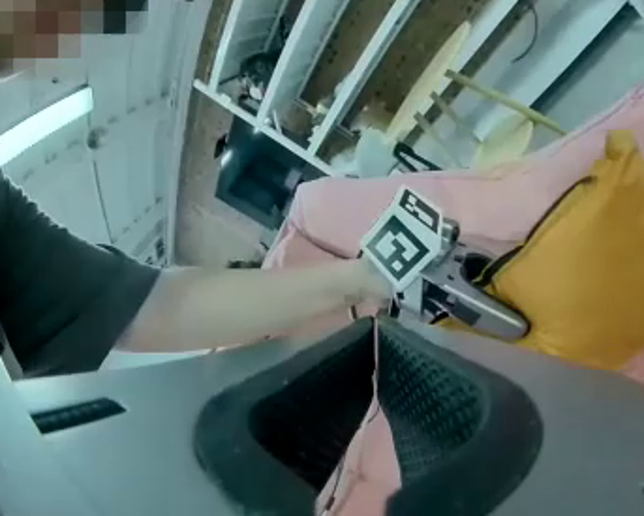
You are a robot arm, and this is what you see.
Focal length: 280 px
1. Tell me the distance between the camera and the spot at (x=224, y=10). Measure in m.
1.82 m.
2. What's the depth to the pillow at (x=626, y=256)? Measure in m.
0.15 m.
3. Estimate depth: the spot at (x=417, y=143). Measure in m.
2.09 m.
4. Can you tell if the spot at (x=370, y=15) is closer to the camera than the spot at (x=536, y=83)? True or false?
False.
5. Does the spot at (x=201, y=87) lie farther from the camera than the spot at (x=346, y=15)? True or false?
True.
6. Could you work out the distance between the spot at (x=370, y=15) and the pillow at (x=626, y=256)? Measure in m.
2.14 m.
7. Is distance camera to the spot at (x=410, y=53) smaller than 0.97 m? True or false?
False.
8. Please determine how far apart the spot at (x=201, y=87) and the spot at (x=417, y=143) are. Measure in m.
1.74 m.
